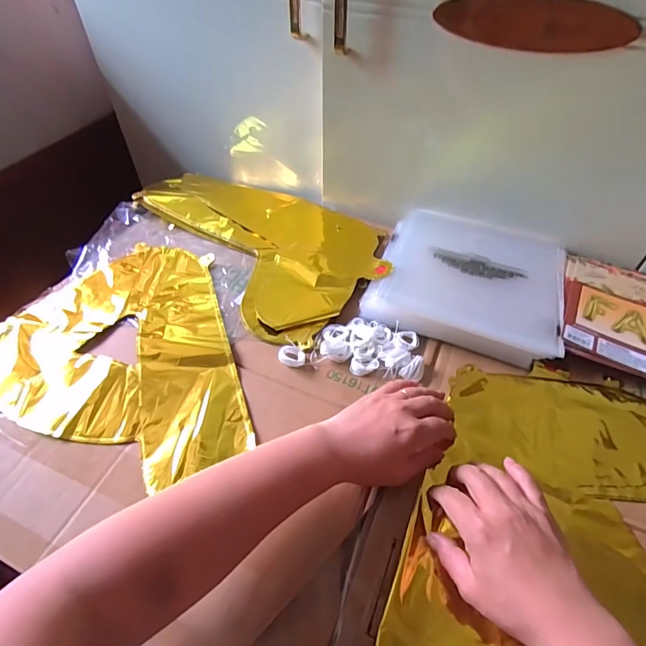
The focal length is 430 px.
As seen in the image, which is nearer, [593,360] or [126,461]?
[126,461]

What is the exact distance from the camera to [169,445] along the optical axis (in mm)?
421

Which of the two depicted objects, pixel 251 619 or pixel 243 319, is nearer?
pixel 251 619

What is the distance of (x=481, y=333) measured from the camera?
0.495m

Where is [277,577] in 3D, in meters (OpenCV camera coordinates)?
(-0.038, 0.212, 0.355)

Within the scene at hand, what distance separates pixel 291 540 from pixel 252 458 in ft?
0.332

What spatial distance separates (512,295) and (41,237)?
103.3cm

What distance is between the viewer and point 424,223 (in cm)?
62.4

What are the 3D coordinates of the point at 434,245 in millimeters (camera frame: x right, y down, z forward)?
(154, -107, 590)

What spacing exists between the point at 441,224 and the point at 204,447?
0.442 meters

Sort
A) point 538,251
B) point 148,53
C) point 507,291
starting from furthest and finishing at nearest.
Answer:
point 148,53, point 538,251, point 507,291

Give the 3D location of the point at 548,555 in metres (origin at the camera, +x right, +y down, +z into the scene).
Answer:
(0.155, 0.160, 0.294)

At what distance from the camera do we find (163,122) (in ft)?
3.111

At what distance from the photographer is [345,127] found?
61.1 cm

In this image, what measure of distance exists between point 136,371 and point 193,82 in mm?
747

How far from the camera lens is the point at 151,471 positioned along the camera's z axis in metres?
0.403

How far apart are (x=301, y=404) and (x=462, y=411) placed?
6.72 inches

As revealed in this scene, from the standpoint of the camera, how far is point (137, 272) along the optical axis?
22.99 inches

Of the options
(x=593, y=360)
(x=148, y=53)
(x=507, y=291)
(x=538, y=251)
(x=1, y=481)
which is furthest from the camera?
(x=148, y=53)

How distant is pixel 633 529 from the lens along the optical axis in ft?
1.269

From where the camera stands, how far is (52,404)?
0.457 meters

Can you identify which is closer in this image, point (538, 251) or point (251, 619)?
point (251, 619)

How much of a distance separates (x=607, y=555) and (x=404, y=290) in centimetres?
32.0
